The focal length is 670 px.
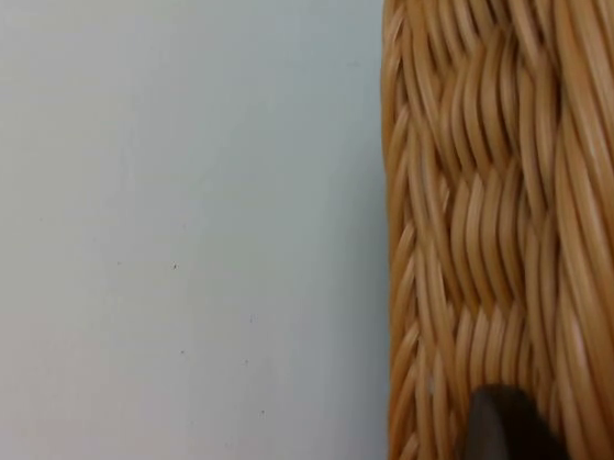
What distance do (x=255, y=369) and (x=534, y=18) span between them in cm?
18.4

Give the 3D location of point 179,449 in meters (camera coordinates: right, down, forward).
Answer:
(-0.045, 0.078, 0.239)

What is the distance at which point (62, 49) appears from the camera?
9.02 inches

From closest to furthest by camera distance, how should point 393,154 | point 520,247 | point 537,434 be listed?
point 537,434, point 520,247, point 393,154

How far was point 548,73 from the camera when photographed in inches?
4.40

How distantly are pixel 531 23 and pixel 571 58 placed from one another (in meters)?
0.013

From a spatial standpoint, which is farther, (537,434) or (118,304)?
(118,304)

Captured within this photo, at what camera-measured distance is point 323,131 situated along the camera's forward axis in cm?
30.2

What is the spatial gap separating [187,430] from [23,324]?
7.0cm

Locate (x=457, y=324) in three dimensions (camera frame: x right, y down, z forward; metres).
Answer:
(0.029, 0.018, 0.131)

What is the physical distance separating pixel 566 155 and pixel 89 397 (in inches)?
6.85

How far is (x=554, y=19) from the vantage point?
4.32 inches

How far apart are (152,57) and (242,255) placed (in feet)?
0.268

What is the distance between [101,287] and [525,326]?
0.154 metres

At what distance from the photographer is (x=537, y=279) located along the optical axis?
11.0 centimetres

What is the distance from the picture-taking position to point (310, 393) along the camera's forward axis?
28.0cm

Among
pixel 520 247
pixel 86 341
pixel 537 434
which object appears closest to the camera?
pixel 537 434

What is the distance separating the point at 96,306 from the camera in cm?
22.6

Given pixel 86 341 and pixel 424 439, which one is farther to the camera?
pixel 86 341

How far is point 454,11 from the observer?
0.138 m

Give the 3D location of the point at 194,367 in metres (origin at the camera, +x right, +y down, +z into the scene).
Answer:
(-0.041, 0.051, 0.247)

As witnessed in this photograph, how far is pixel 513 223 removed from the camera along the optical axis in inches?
4.76

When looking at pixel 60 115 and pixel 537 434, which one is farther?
pixel 60 115
